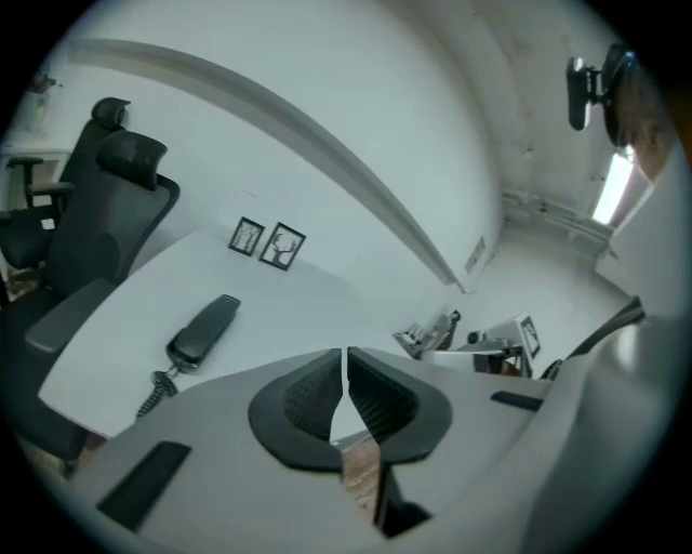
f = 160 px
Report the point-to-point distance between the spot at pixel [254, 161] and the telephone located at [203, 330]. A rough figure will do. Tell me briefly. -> approx 925 mm
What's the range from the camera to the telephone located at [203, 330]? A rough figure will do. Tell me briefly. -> It's 204 mm away.
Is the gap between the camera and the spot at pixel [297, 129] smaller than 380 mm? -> No
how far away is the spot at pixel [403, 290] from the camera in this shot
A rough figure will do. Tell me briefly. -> I'd estimate 1784 mm.
